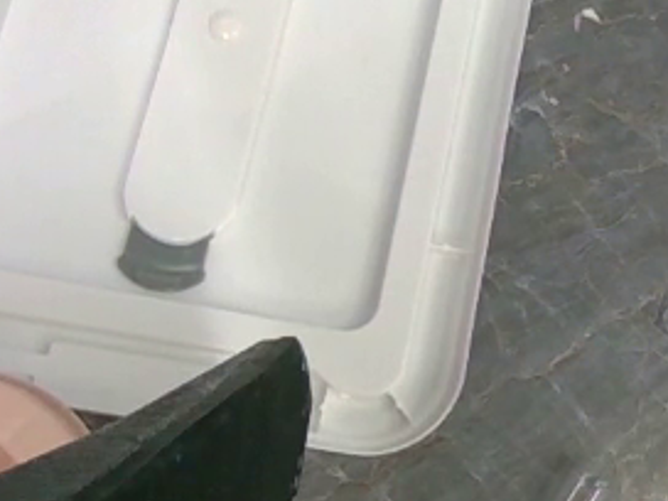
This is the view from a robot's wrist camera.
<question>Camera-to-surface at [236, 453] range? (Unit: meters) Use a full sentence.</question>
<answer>Measured from the camera, the surface at [236, 453] is 0.128 m away.</answer>
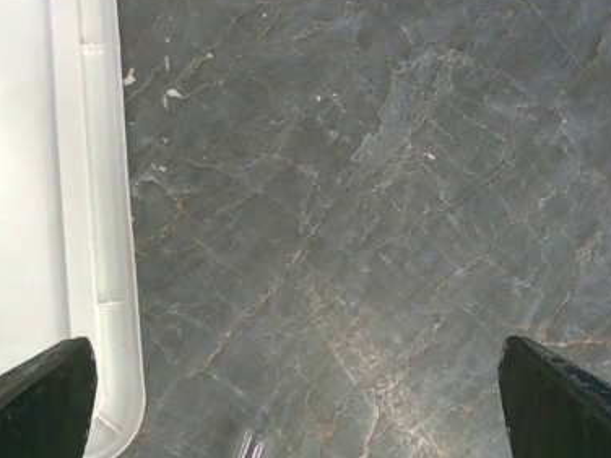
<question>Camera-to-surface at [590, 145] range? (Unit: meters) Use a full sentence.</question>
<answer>Measured from the camera, the surface at [590, 145] is 0.436 m away.</answer>
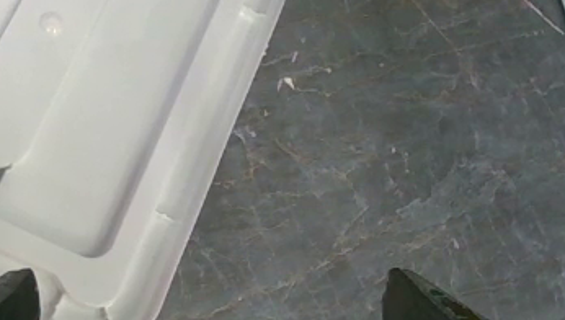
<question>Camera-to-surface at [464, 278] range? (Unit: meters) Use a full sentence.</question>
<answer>Measured from the camera, the surface at [464, 278] is 0.457 m away.</answer>
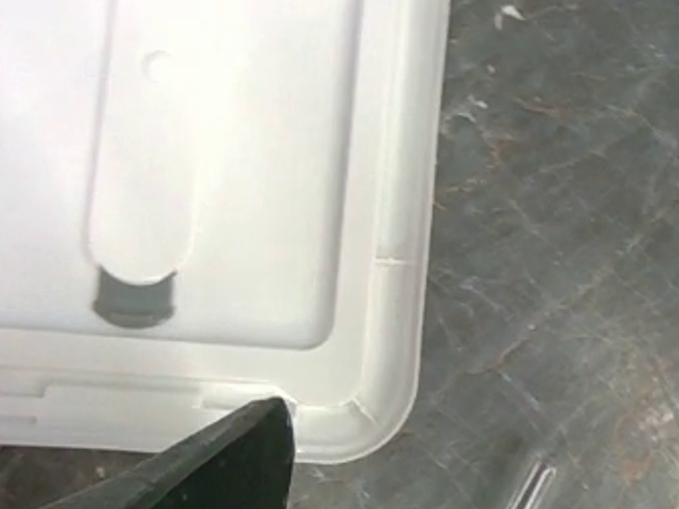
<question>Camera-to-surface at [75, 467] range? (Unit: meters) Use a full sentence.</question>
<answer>Measured from the camera, the surface at [75, 467] is 0.355 m away.</answer>
